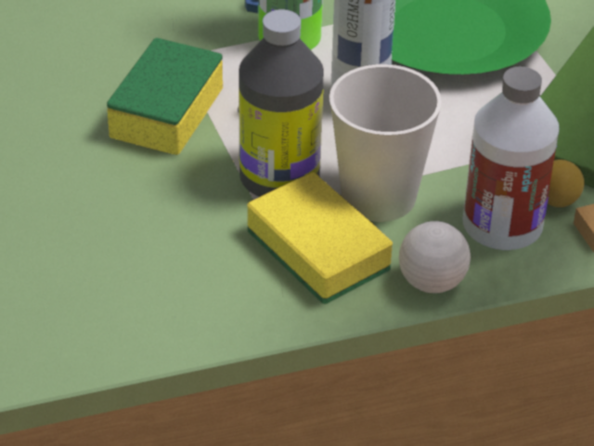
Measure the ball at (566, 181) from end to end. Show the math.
Physical span ≈ 3.7 cm
Opposite edges: (563, 207), (570, 163)
Span in the image = √((570 − 563)² + (207 − 163)²) = 45 px
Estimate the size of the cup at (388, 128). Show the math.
Physical span ≈ 12.9 cm
Opposite edges: (381, 65), (400, 218)
Span in the image = √((400 − 381)² + (218 − 65)²) = 154 px
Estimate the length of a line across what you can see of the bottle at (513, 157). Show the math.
Physical span ≈ 6.6 cm
Opposite edges: (470, 152), (552, 163)
Span in the image = √((552 − 470)² + (163 − 152)²) = 83 px
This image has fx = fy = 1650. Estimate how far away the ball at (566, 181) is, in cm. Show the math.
Depth = focal length × physical span / span in the image = 1650 × 3.7 / 45 = 135.7 cm
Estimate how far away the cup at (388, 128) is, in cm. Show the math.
Depth = focal length × physical span / span in the image = 1650 × 12.9 / 154 = 138.2 cm
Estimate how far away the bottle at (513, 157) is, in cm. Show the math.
Depth = focal length × physical span / span in the image = 1650 × 6.6 / 83 = 131.2 cm
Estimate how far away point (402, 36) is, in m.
1.568
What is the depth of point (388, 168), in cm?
133.2
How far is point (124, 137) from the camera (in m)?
1.449
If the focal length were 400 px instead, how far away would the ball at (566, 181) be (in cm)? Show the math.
Depth = focal length × physical span / span in the image = 400 × 3.7 / 45 = 32.9 cm
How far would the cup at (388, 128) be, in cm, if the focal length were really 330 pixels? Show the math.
Depth = focal length × physical span / span in the image = 330 × 12.9 / 154 = 27.6 cm
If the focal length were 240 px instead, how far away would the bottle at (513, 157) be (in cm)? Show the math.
Depth = focal length × physical span / span in the image = 240 × 6.6 / 83 = 19.1 cm
